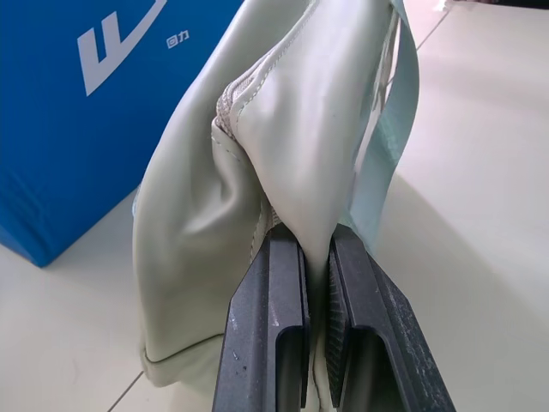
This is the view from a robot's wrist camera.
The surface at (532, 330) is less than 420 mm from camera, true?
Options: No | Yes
Yes
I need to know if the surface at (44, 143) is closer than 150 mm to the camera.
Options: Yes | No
No
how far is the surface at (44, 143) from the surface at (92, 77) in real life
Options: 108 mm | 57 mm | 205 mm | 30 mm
57 mm
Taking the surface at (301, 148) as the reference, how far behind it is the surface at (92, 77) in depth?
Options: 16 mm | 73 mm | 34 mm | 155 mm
155 mm
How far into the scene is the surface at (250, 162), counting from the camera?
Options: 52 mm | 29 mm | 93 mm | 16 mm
93 mm
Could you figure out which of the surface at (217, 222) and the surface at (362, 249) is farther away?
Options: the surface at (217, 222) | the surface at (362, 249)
the surface at (217, 222)
